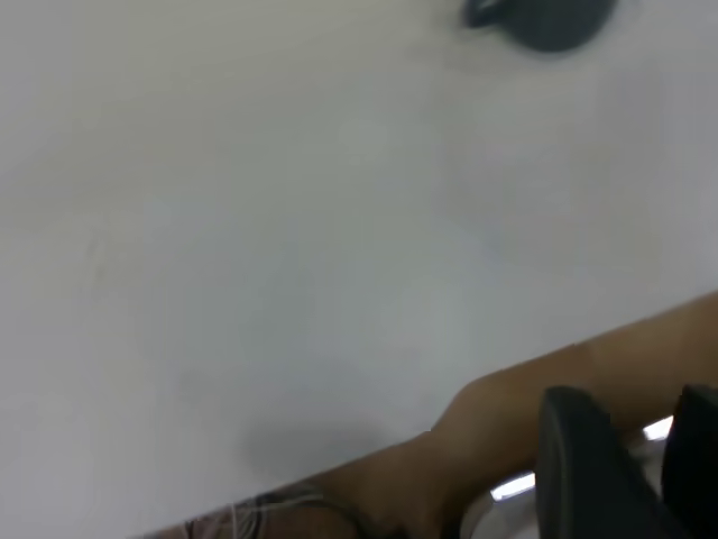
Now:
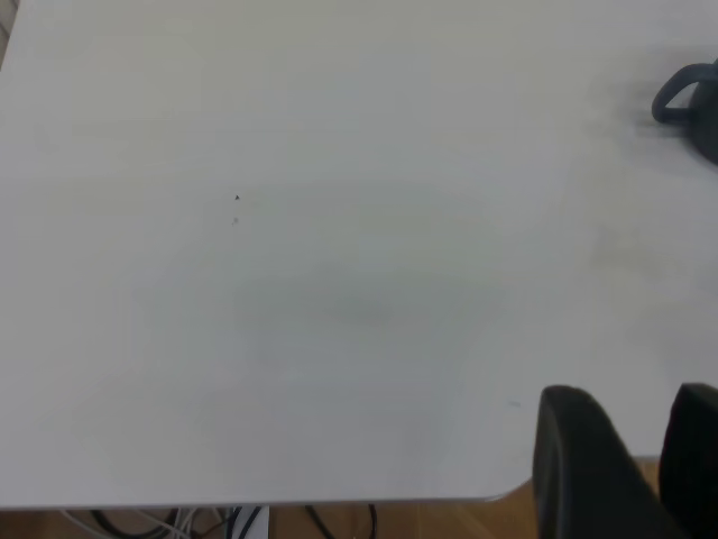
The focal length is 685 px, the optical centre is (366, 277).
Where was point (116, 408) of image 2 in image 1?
[72, 471]
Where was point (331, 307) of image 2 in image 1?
[233, 313]
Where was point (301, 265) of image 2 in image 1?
[190, 281]
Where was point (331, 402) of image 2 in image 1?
[262, 401]
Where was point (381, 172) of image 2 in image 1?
[235, 158]
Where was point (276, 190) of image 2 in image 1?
[138, 209]
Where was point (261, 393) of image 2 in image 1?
[198, 414]
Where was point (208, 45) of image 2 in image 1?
[5, 63]
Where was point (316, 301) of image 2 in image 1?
[217, 312]
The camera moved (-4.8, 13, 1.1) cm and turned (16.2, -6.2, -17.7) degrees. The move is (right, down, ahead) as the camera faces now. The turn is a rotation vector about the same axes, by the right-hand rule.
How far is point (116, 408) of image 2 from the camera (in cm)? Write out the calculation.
In image 1: (72, 471)
Lens distortion: small
Without the rotation = (72, 471) rotated by (-16.2, 6.2, 17.7) degrees = (52, 587)
Disparity in y = 587 - 408 = 179 px
Pixels from centre = 587 - 277 = 310 px
Depth = (focal length × move down - pixels from centre × move ahead) / disparity = (685 × 13 - 310 × 1.1) / 179 = (8905 - 341) / 179 = 8564 / 179 = 47.8 cm
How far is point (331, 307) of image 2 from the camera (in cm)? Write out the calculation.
In image 1: (233, 313)
Lens distortion: small
Without the rotation = (233, 313) rotated by (-16.2, 6.2, 17.7) degrees = (268, 477)
Disparity in y = 477 - 307 = 170 px
Pixels from centre = 477 - 277 = 200 px
Depth = (focal length × move down - pixels from centre × move ahead) / disparity = (685 × 13 - 200 × 1.1) / 170 = (8905 - 220) / 170 = 8685 / 170 = 51.1 cm
